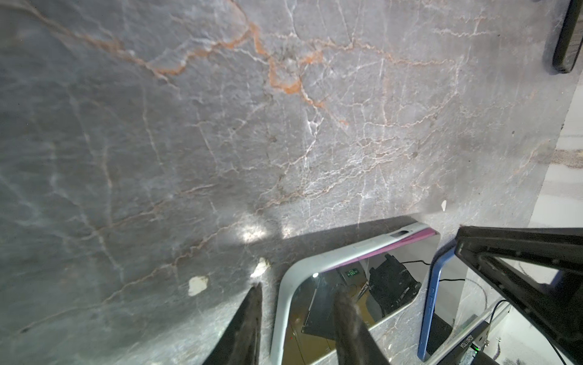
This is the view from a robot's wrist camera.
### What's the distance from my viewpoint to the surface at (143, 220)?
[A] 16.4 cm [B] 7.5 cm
B

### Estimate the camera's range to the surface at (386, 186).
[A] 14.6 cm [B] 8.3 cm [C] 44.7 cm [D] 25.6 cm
A

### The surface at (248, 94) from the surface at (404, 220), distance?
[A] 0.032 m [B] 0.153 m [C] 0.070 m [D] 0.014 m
B

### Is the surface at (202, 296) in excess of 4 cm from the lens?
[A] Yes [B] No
A

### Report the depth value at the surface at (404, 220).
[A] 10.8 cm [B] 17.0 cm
B

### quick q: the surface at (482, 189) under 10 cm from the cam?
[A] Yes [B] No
B

